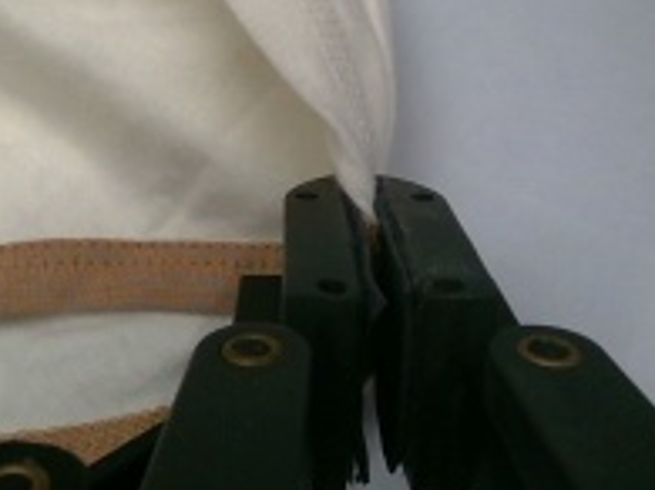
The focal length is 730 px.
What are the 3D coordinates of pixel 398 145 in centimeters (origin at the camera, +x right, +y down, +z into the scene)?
(1.2, -1.7, 12.6)

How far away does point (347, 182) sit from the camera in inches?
4.05

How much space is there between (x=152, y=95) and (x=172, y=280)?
3.4cm

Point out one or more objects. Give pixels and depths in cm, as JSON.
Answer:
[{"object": "thin cream hem", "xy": [357, 142], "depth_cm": 10.5}]

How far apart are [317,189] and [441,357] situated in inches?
1.36

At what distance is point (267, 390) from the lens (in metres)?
0.066

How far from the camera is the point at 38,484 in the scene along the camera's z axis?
0.057 metres

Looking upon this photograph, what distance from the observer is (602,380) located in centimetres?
6.7

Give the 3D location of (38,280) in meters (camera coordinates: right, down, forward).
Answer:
(-0.042, 0.005, 0.104)

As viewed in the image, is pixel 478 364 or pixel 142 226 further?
pixel 142 226

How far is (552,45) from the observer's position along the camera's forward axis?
13.9 centimetres

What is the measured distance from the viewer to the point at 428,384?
0.078 m

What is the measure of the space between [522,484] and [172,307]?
0.184ft

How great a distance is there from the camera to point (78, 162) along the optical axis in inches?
4.67

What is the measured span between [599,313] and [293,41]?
65 millimetres

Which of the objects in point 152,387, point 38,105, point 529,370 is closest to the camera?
point 529,370

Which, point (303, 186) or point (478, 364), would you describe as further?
point (303, 186)

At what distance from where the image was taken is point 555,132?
0.432 ft
